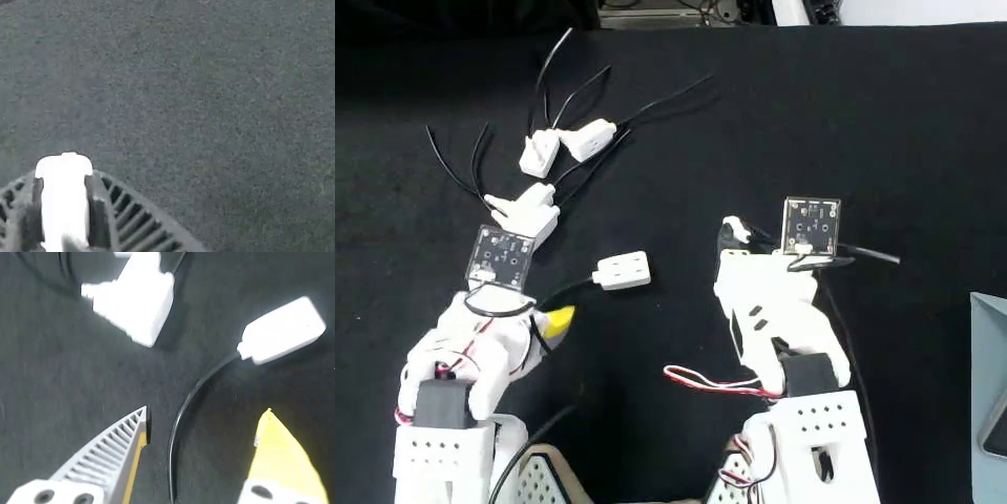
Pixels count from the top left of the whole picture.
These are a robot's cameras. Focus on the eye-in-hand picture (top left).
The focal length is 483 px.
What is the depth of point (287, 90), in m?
0.236
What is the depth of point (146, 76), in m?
0.255
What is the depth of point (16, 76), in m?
0.272
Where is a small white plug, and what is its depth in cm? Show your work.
Location: (62, 221)
Edge pixels: (41, 211), (88, 206)
Span in the image = √((88 − 41)² + (211 − 206)²) = 47 px
Physical span ≈ 1.2 cm
Distance from the camera = focal length × physical span / span in the image = 483 × 1.2 / 47 = 12.3 cm
